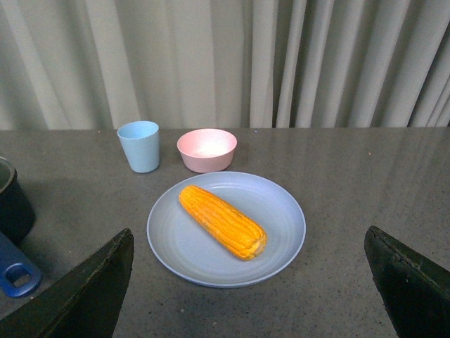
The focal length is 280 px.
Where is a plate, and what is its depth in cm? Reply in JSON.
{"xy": [180, 243], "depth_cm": 38.6}
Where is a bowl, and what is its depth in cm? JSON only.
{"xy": [207, 149], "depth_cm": 60.6}
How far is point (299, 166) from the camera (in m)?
0.56
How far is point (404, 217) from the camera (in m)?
0.44
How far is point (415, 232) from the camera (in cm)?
41.2
